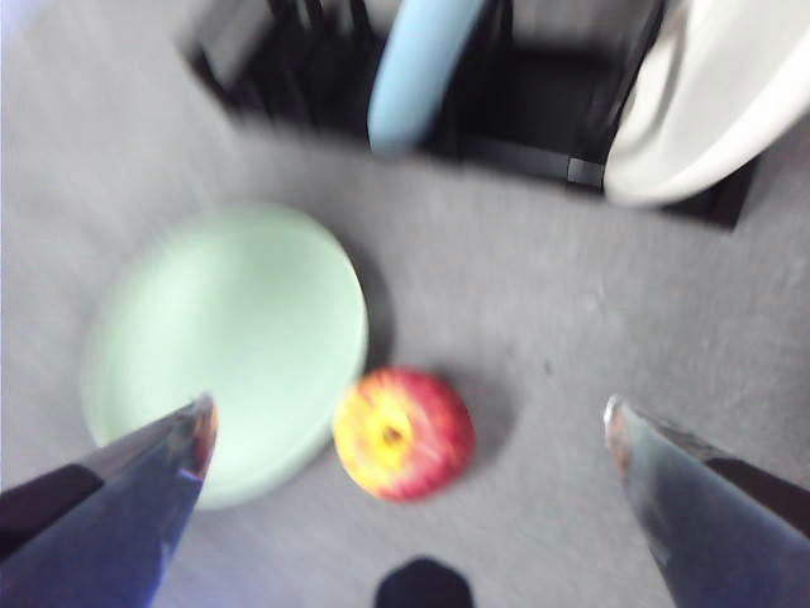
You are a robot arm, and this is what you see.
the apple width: 6.7 cm
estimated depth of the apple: 28.2 cm
